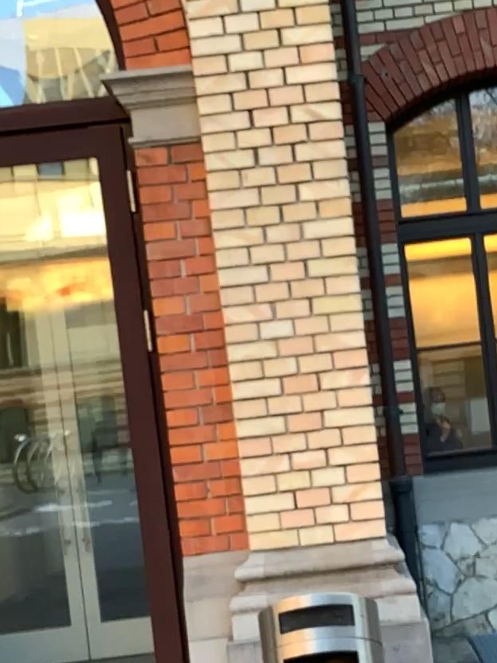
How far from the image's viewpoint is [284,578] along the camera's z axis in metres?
4.57

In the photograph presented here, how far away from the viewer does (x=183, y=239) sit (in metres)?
4.85

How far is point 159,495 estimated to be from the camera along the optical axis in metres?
4.93

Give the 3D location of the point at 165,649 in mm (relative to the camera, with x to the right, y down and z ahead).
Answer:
(-328, 1248, 4951)

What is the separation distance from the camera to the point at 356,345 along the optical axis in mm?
4685

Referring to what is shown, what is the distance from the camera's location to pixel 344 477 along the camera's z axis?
462cm

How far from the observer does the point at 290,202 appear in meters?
4.68

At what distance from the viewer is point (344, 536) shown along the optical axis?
4606 mm

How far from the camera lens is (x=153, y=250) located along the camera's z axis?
493cm

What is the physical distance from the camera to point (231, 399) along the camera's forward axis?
4.72 meters
